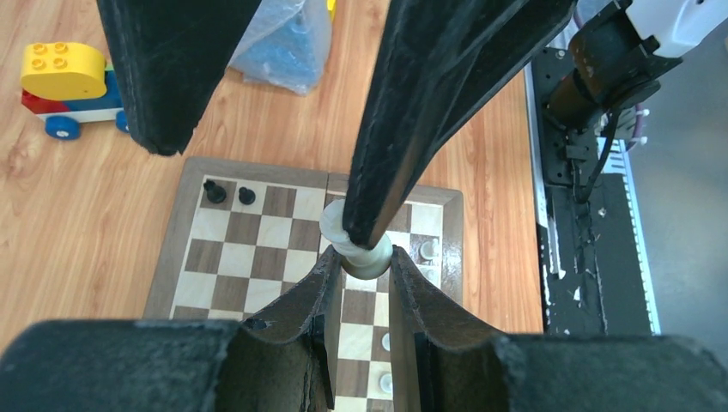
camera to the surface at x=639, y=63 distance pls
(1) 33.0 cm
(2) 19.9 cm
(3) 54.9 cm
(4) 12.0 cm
1
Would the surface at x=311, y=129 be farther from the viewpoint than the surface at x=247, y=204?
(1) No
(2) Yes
2
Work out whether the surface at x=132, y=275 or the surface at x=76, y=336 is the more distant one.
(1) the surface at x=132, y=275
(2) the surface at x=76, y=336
1
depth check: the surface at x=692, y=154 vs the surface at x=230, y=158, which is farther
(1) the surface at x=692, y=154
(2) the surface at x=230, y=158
1
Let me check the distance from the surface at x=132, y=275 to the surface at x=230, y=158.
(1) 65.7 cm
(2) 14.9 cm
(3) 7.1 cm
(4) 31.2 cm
2
